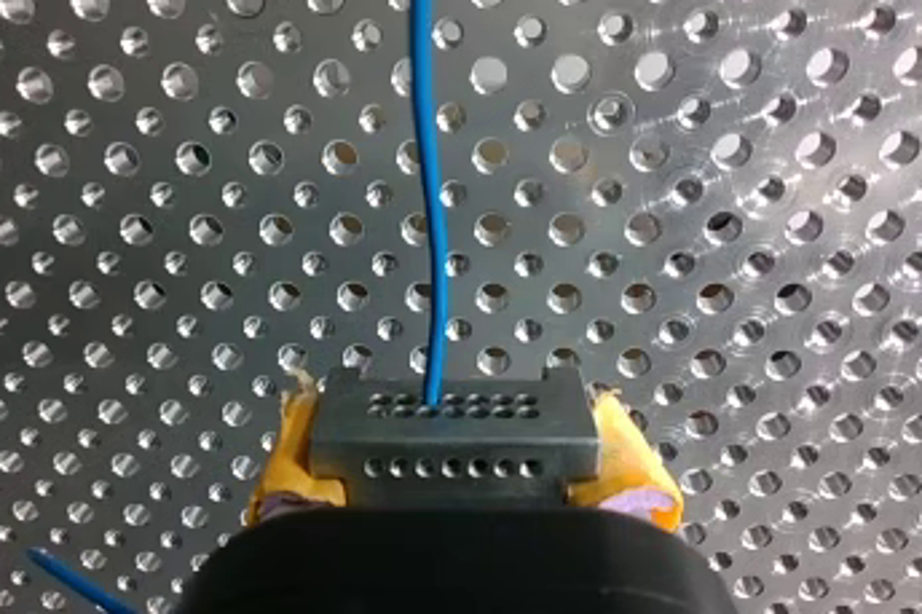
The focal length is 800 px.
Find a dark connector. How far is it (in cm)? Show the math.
Pixel: (454, 419)
Edges: (312, 438), (596, 438)
Size in pixels = 596 - 312 = 284 px
Actual size ≈ 4.0 cm
Depth = focal length · actual size / size in pixels = 800 · 4.0 / 284 = 11.3 cm
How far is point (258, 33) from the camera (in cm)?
20.3
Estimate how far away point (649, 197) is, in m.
0.211
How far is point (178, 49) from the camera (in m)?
0.206
